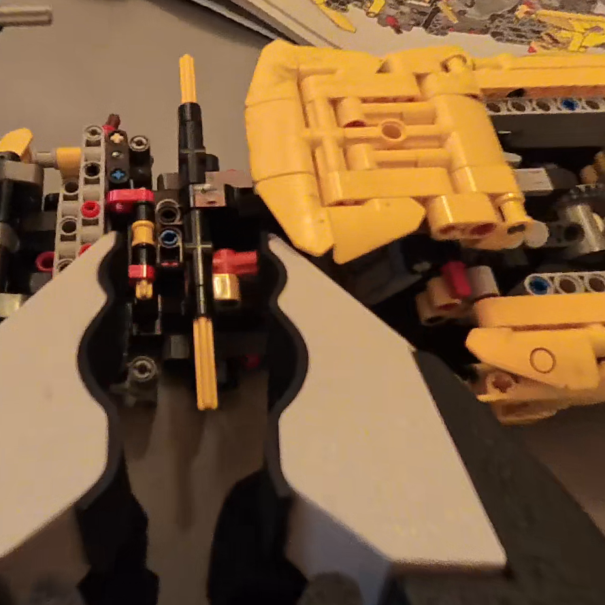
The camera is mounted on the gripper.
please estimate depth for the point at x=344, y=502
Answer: 0.071 meters
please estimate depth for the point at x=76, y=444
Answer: 0.072 meters
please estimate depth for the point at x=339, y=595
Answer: 0.061 meters
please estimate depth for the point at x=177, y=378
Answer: 0.170 meters
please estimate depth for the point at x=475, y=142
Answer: 0.144 meters
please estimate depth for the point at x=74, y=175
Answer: 0.168 meters
